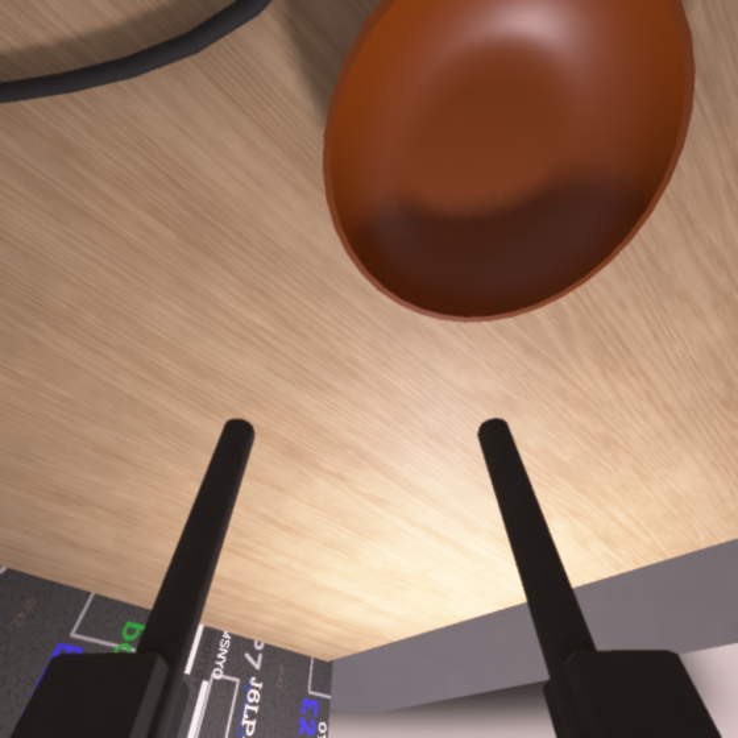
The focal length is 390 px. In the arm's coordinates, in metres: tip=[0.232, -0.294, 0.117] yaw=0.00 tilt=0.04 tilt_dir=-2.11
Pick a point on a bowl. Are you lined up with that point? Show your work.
Bowl: pixel (504, 145)
Where the gripper would land: (369, 286)
Error right in the image ≈ 0.058 m
Error up in the image ≈ 0.070 m
Image right, in the arm's axes = (cos(yaw), sin(yaw)) = (cos(0.00), sin(0.00)) = (1.000, 0.000)
Image up, in the arm's axes = (-sin(yaw), cos(yaw)) = (0.000, 1.000)
Move = error right * image right + error up * image up = 0.058 * (1.000, 0.000) + 0.070 * (0.000, 1.000) = (0.058, 0.070) m
Goal = tip + move = (0.232, -0.294) + (0.058, 0.070) = (0.290, -0.224) m
Distance to move = sqrt(0.058^2 + 0.070^2) = 0.091 m
Lined up (within 0.02 m)? 0.091 >= 0.02, so no
